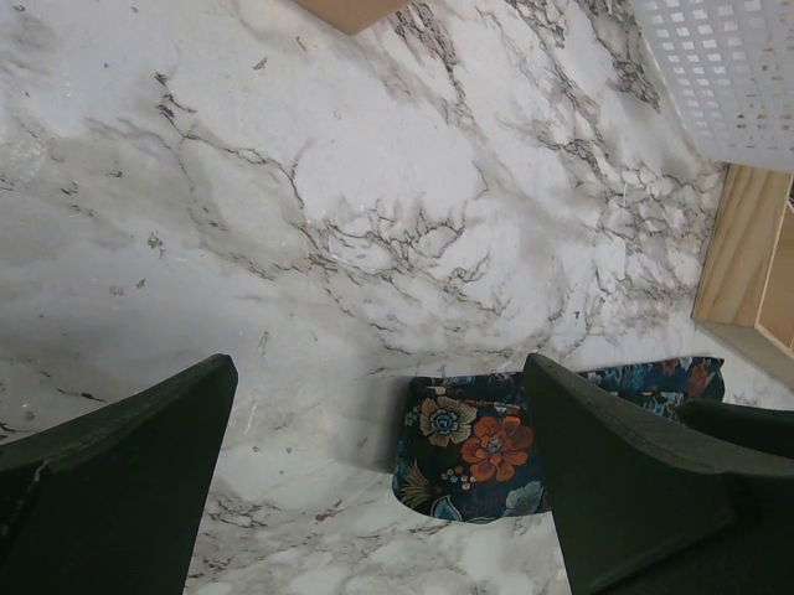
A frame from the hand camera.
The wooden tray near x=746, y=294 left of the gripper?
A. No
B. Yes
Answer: A
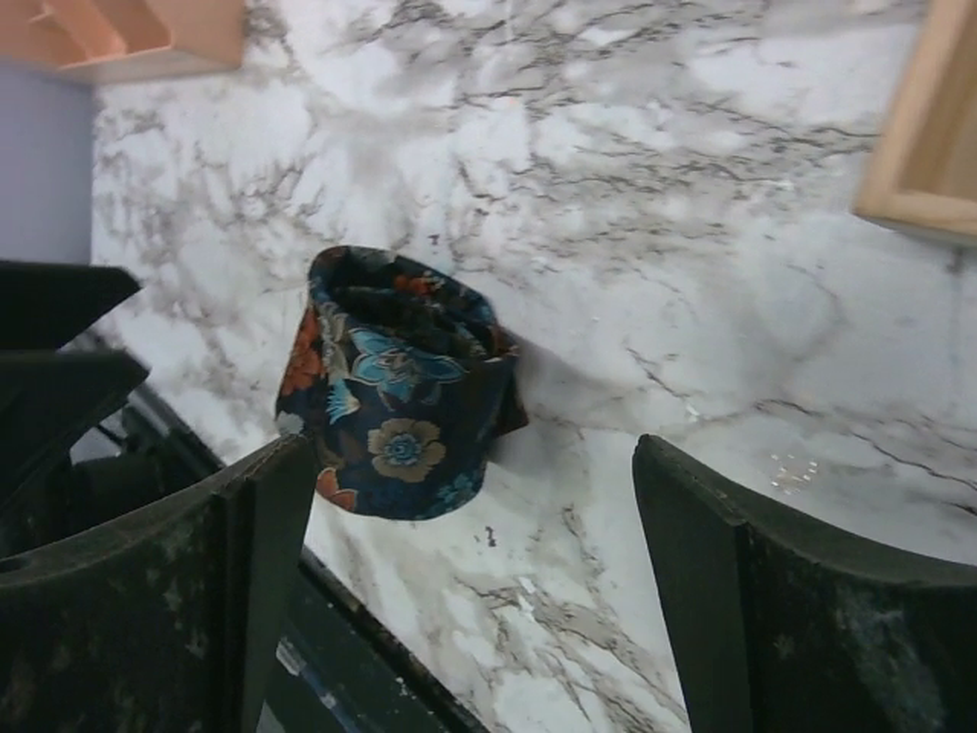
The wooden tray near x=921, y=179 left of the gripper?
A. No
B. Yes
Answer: A
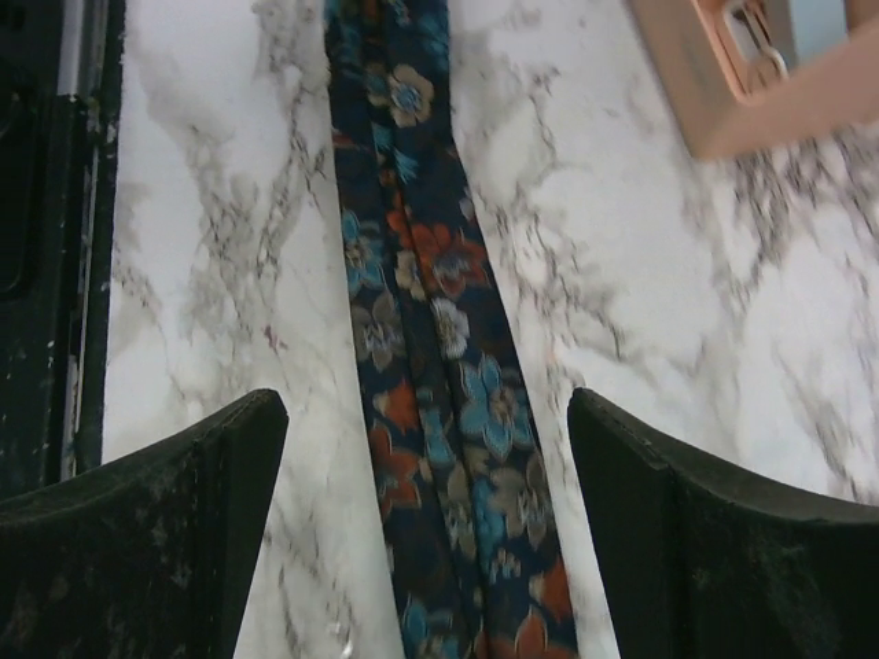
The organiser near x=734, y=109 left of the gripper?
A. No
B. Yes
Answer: A
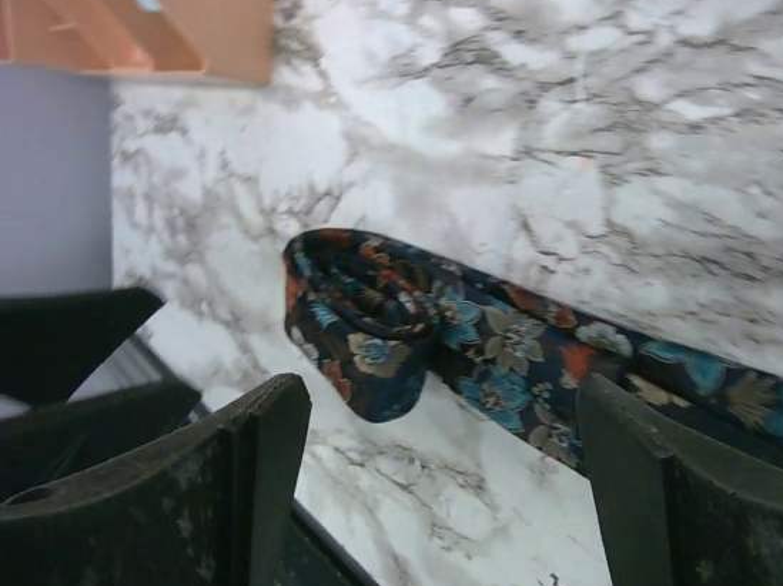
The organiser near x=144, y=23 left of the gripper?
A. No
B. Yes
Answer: B
